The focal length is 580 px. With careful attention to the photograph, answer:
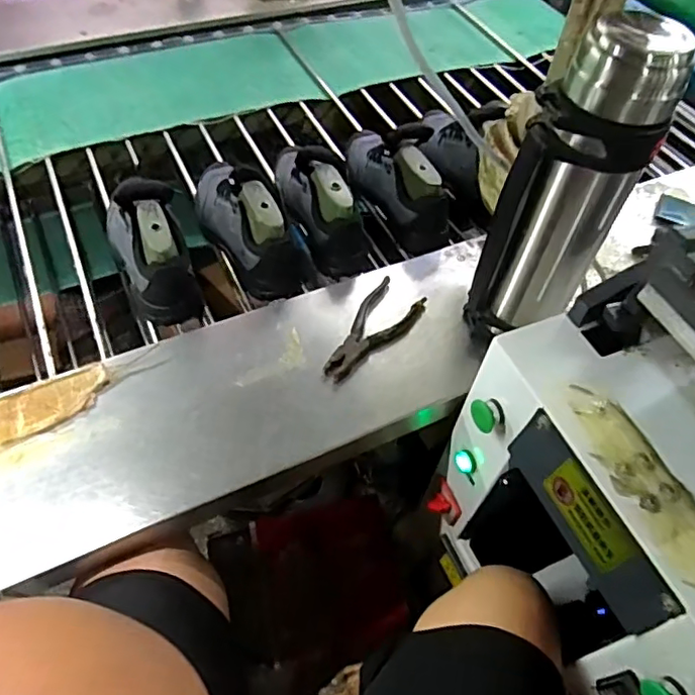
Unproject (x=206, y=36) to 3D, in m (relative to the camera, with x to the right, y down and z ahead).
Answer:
(-0.343, -0.756, 1.418)

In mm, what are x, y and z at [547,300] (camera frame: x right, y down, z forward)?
(257, -61, 751)

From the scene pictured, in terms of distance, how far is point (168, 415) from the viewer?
0.732 meters

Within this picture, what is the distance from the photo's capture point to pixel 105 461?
685mm

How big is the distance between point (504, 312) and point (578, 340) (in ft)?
0.545

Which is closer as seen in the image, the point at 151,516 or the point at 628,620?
the point at 628,620

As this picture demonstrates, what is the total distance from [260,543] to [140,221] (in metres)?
0.683

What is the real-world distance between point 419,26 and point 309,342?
107.9 cm

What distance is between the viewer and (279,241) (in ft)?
2.723

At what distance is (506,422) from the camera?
2.174ft

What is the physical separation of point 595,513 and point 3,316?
1.281m

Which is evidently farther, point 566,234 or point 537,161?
point 566,234

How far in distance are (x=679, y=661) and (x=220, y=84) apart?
1262 mm

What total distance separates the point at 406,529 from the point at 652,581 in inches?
25.90

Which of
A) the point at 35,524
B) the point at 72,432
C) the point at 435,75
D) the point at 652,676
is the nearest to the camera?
the point at 652,676

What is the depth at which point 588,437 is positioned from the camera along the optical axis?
565 mm

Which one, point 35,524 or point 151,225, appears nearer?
point 35,524

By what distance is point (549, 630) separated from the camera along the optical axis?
0.661 meters

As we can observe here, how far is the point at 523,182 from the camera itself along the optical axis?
62.1 centimetres

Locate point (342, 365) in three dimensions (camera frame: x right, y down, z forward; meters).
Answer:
(-0.006, 0.023, 0.770)

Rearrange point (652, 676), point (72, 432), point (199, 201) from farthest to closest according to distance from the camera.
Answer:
point (199, 201)
point (72, 432)
point (652, 676)

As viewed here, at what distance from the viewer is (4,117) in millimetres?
1181

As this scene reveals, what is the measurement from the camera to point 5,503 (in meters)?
0.647
